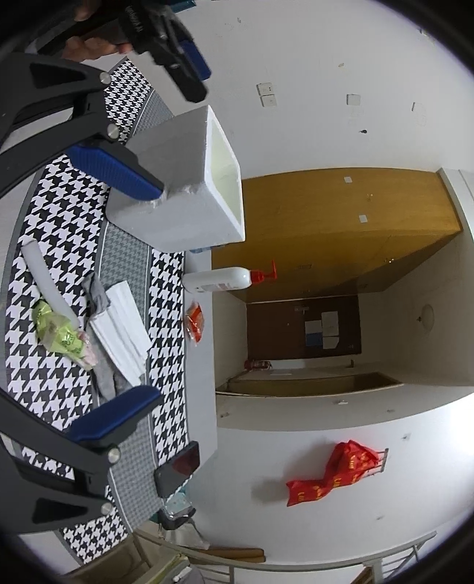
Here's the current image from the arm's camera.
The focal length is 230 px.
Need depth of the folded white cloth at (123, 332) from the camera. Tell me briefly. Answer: About 27.4 cm.
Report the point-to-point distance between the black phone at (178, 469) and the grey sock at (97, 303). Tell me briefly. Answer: It's about 36.1 cm.
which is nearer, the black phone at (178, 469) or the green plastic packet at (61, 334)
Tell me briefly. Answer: That's the green plastic packet.
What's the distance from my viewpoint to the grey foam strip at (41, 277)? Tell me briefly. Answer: Approximately 17.3 cm.
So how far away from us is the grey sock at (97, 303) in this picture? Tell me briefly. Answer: I'd estimate 23.7 cm.
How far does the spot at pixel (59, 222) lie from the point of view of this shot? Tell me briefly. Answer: Estimated at 20.2 cm.
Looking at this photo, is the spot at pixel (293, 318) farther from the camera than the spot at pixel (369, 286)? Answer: Yes.
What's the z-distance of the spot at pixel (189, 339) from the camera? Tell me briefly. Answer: The camera is 48.7 cm from the spot at pixel (189, 339).
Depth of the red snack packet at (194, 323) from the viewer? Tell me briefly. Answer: It's roughly 47.0 cm from the lens.
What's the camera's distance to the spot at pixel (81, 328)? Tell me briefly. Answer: Around 22.8 cm.
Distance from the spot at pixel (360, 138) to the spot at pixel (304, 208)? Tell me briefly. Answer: I get 72.1 cm.
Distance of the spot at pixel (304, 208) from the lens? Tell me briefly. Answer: The spot at pixel (304, 208) sits about 147.1 cm away.
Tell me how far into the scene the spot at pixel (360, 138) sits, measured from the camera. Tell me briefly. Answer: Close to 107.1 cm.
